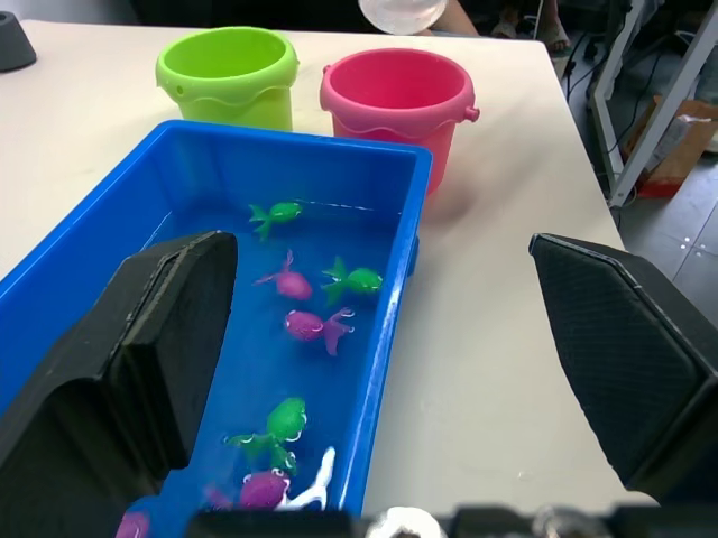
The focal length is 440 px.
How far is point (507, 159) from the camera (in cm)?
43.3
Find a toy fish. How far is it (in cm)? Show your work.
Location: (305, 325)
Edge pixels: (292, 334), (353, 331)
Size in the image = sqrt((353 - 292)**2 + (334 - 331)**2) = 61 px
Physical size ~ 3.6 cm
Distance = focal length * physical size / size in the image = 440 * 3.6 / 61 = 26.0 cm
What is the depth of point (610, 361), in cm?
7.2
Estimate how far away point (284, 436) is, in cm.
21.6
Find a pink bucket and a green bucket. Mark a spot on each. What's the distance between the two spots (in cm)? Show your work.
Pink bucket: pixel (407, 95), depth ~ 39.9 cm
Green bucket: pixel (210, 90), depth ~ 35.2 cm
Difference across the image ~ 16.4 cm
Depth difference = 39.9 - 35.2 = 4.7 cm
Distance = sqrt(difference across the image**2 + depth difference**2) = sqrt(16.4**2 + 4.7**2) = 17.1 cm
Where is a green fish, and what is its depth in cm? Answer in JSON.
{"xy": [285, 212], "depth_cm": 33.3}
